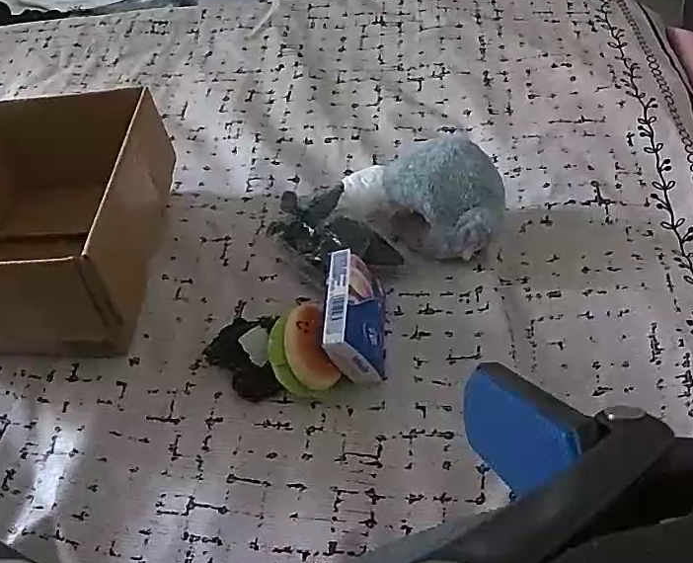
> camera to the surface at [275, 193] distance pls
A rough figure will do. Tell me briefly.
The surface at [275, 193] sits about 58 centimetres away.
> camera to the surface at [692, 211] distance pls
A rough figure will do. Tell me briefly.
The surface at [692, 211] sits about 53 centimetres away.
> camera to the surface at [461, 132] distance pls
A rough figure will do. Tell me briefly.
The surface at [461, 132] sits about 62 centimetres away.
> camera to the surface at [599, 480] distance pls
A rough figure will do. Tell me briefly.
The surface at [599, 480] sits about 8 centimetres away.
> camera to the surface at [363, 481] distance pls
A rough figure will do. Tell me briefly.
The surface at [363, 481] sits about 41 centimetres away.
